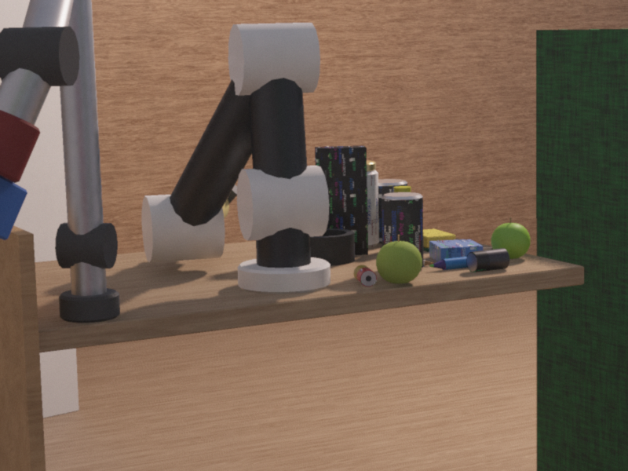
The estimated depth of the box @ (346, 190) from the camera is 2.45 metres.
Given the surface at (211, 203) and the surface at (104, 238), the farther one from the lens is the surface at (211, 203).
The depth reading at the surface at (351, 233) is 2.39 metres.
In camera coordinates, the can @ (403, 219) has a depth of 2.27 metres.
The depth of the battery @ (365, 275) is 2.16 metres.
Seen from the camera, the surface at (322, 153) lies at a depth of 2.44 metres.
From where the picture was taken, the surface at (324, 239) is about 2.35 metres away.
